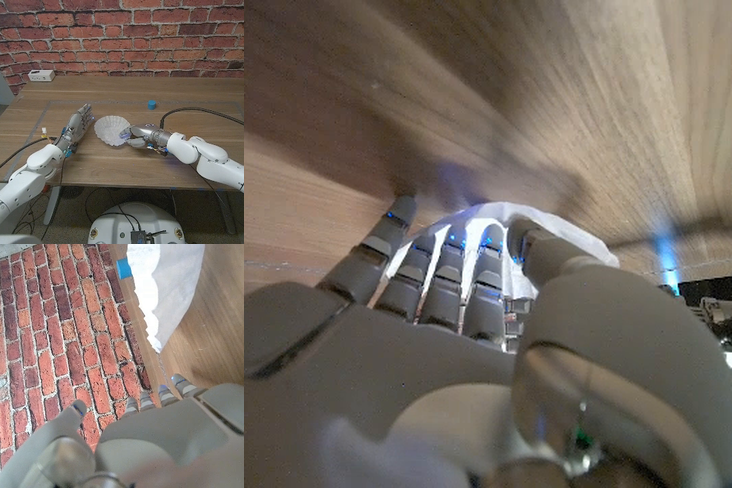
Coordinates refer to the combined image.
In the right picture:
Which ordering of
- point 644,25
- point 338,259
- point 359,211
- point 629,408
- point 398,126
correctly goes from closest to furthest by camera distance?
point 629,408
point 644,25
point 398,126
point 359,211
point 338,259

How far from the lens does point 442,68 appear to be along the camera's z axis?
0.327 feet

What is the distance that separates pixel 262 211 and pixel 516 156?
6.52 inches

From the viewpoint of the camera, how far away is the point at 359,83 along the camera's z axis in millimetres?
102

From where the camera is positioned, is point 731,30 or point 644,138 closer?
point 731,30

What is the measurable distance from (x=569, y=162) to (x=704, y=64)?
0.065 meters

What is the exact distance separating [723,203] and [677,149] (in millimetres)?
119

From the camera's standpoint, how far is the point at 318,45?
3.48 inches

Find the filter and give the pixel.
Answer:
(503, 216)

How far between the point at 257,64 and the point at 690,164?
0.675 feet

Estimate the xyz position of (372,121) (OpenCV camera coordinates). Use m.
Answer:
(-0.047, -0.045, 0.120)

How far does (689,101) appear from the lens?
4.97 inches

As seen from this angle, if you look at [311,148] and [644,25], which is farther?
[311,148]

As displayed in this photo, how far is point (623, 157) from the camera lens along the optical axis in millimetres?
164

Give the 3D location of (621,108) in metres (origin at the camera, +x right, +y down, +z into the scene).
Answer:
(0.054, -0.051, 0.127)

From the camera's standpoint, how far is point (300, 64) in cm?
9.3

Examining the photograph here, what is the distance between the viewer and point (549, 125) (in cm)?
13.3

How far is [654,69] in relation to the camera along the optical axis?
0.109 m
